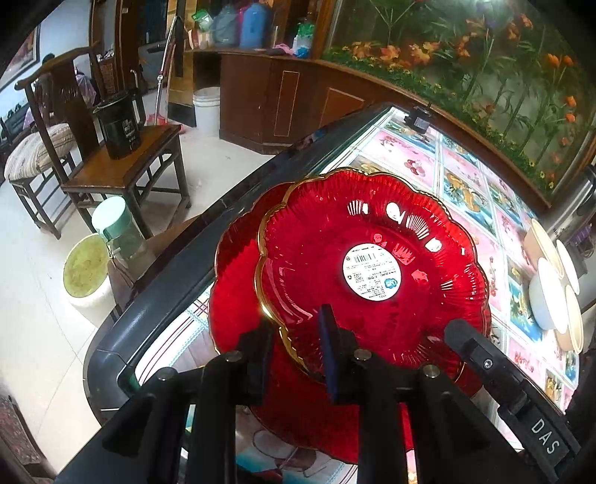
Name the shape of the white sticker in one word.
Round
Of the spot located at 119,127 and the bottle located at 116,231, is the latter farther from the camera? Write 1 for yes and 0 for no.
0
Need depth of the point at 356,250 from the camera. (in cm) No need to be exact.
15 centimeters.
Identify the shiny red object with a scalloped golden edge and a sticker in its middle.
It is a red decorative plate with a gold rim.
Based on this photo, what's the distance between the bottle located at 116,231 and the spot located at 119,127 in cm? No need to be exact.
59 centimeters.
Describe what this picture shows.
A black gripper is positioned over red gold-rimmed plates on a table with a colorful patterned cover, with pale bowls to the right and wooden chairs in the background.
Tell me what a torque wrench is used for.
Tightening bolts to a set torque
